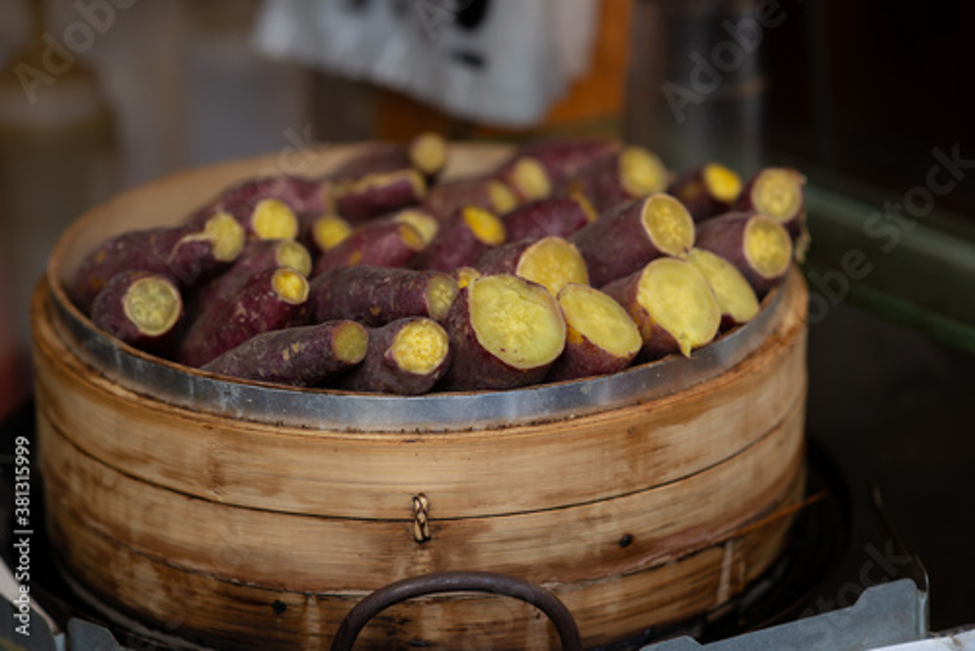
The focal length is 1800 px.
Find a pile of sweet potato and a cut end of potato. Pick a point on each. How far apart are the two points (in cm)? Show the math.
Pile of sweet potato: at (453, 269), depth ≈ 108.2 cm
Cut end of potato: at (679, 303), depth ≈ 100.2 cm
Gap in the image plane ≈ 12.9 cm
Depth gap = 108.2 - 100.2 = 8.0 cm
Distance = sqrt(gap in the image plane^2 + depth gap^2) = sqrt(12.9^2 + 8.0^2) = 15.2 cm
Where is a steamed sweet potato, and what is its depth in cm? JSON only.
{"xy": [160, 256], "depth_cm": 108.3}
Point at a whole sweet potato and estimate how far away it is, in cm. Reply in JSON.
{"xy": [295, 353], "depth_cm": 96.7}
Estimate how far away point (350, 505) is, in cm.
94.4
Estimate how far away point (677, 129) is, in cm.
142.4
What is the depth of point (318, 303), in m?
1.035
